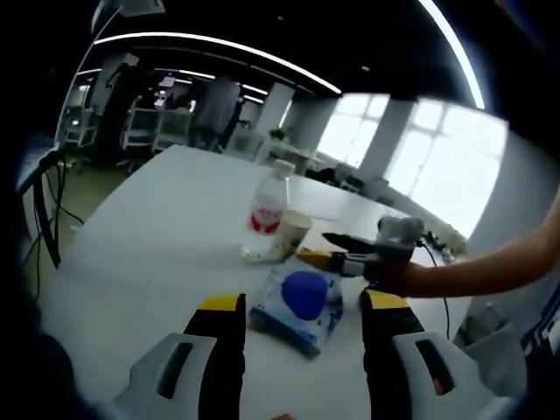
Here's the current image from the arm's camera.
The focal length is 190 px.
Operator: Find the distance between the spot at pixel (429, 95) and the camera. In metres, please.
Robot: 2.03 metres
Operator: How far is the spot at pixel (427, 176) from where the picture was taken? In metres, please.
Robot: 2.18 metres
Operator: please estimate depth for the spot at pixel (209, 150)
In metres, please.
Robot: 1.93 metres
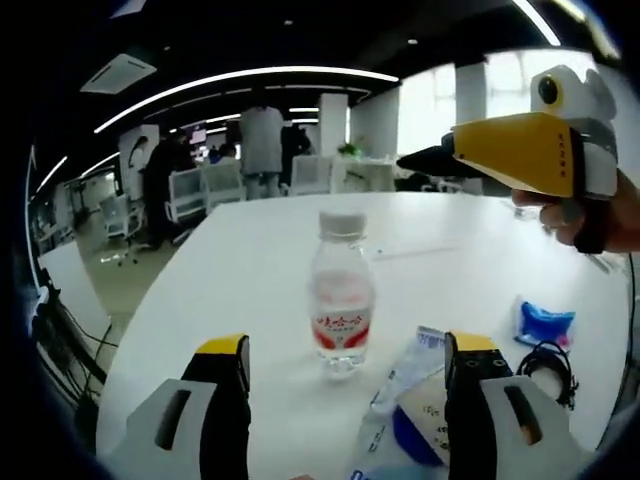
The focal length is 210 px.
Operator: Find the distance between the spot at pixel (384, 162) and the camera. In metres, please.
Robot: 3.12 metres
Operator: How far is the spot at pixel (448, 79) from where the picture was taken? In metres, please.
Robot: 2.29 metres
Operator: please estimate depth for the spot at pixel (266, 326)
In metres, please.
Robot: 0.26 metres
